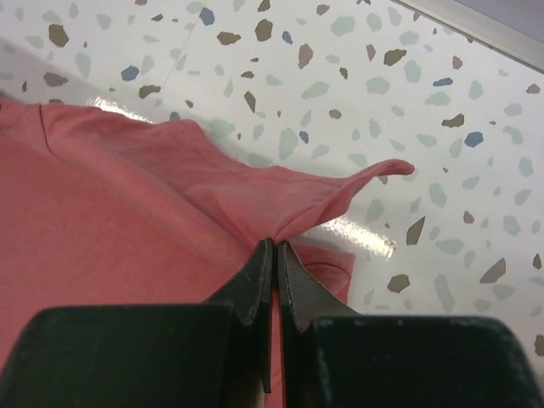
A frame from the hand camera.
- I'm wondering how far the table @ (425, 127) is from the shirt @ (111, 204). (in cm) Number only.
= 26.7
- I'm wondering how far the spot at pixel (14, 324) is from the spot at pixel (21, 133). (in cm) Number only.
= 16.1
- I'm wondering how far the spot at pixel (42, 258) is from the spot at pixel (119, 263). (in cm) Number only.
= 6.8
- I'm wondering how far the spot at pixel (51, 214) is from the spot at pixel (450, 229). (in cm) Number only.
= 33.3
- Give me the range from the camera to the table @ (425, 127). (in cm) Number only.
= 27.7
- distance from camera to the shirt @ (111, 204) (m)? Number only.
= 0.272
